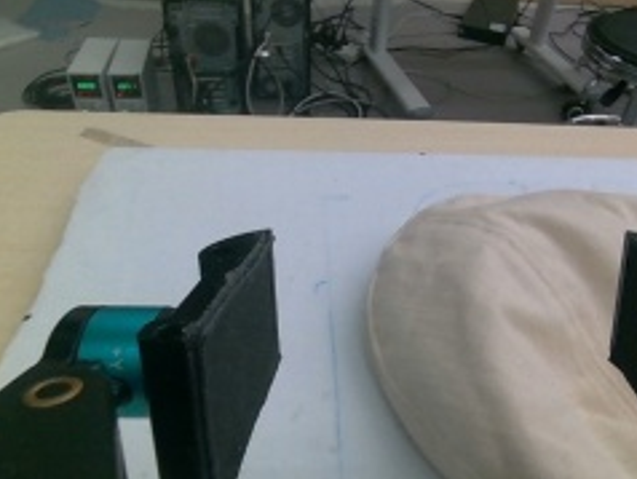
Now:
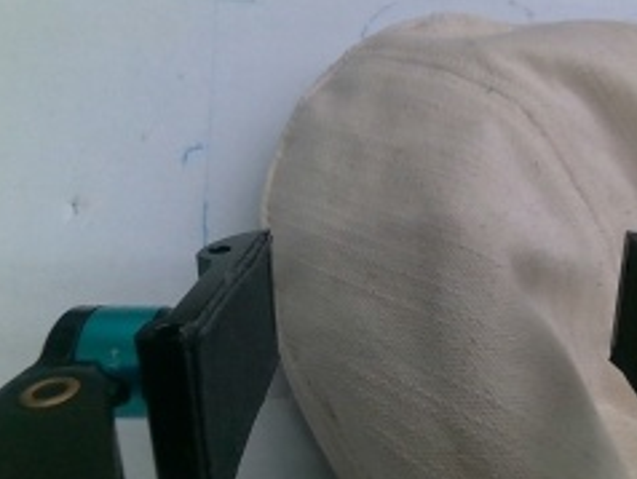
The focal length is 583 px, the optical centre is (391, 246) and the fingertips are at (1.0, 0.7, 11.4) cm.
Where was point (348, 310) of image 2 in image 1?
[420, 345]
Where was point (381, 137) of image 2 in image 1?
[431, 261]
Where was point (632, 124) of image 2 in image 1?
[574, 244]
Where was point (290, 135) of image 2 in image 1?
[380, 267]
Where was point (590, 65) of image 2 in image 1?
[544, 214]
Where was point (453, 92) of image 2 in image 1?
[467, 234]
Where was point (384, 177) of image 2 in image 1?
[434, 279]
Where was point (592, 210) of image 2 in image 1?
[554, 291]
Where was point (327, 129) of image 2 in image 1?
[402, 260]
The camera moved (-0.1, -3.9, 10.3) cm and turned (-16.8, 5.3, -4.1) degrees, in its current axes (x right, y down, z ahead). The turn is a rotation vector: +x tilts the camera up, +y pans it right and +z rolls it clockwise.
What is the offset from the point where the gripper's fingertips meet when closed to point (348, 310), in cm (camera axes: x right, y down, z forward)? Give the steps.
Same point in image 1: (420, 345)
Lens distortion: small
Corrected for the turn = (420, 345) rotated by (16.8, -5.3, 4.1) degrees = (365, 173)
Parallax in y = 173 − 310 = -137 px
Pixels from centre = 173 − 246 = -73 px
Depth = (focal length × move down − pixels from centre × move ahead) ÷ parallax = (583 × (-3.9) − (-73) × 10.3) ÷ (-137) = (-2273.7 − (-751.9)) ÷ (-137) = -1521.8 ÷ (-137) = 11.1 cm
Right of the camera = (x − centre x) × depth ÷ focal length = (348 − 391) × 11.1 ÷ 583 = -0.8 cm
Down from the camera = (y − centre y) × depth ÷ focal length = (310 − 246) × 11.1 ÷ 583 = 1.2 cm
Offset = (right, down, depth) − fingertips = (-0.8, 1.2, 11.1) − (1.0, 0.7, 11.4) = (-1.8, 0.5, -0.3) cm
Between the fingers? yes
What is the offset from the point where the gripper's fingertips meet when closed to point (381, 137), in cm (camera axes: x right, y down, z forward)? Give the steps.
Same point in image 1: (431, 261)
Lens distortion: small
Corrected for the turn = (431, 261) rotated by (16.8, -5.3, 4.1) degrees = (382, 87)
Parallax in y = 87 − 137 = -50 px
Pixels from centre = 87 − 246 = -159 px
Depth = (focal length × move down − pixels from centre × move ahead) ÷ parallax = (583 × (-3.9) − (-159) × 10.3) ÷ (-50) = (-2273.7 − (-1637.7)) ÷ (-50) = -636 ÷ (-50) = 12.7 cm
Right of the camera = (x − centre x) × depth ÷ focal length = (381 − 391) × 12.7 ÷ 583 = -0.2 cm
Down from the camera = (y − centre y) × depth ÷ focal length = (137 − 246) × 12.7 ÷ 583 = -2.4 cm
Offset = (right, down, depth) − fingertips = (-0.2, -2.4, 12.7) − (1.0, 0.7, 11.4) = (-1.2, -3.1, 1.3) cm
Between the fingers? no
